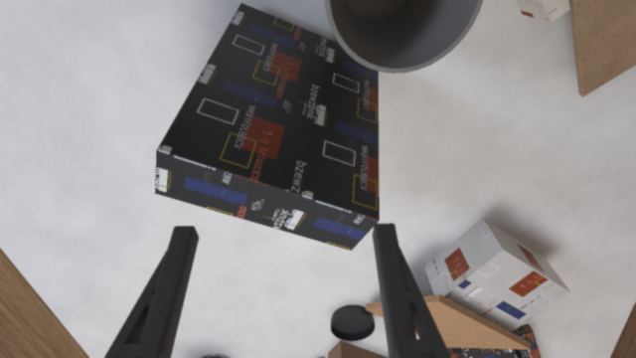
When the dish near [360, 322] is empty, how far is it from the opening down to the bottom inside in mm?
Approx. 11 mm
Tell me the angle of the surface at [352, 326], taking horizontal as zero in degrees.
Approx. 0°
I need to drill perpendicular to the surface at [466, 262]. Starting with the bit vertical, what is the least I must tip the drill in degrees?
Approx. 90°
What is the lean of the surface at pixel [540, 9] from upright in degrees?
Approx. 1°
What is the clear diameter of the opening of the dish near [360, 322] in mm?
Approx. 61 mm
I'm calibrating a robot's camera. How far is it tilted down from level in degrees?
Approx. 58°
